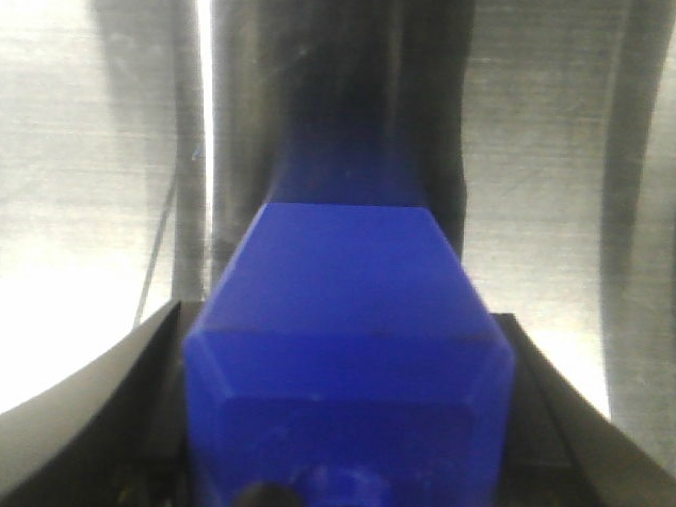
Query: which one is more distant the spot at pixel column 622, row 297 or the spot at pixel column 324, row 336
Result: The spot at pixel column 622, row 297
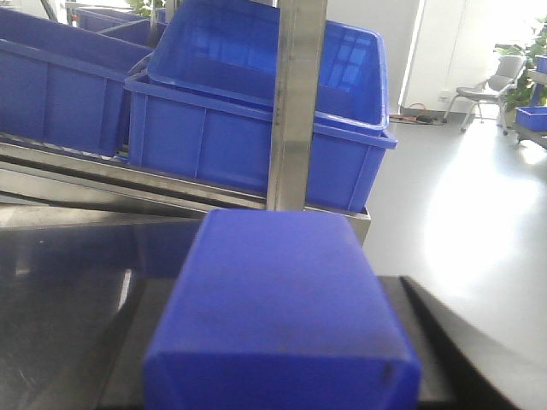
Query: which one is more distant the spot at pixel column 256, row 36 or the spot at pixel column 102, row 290
Result: The spot at pixel column 256, row 36
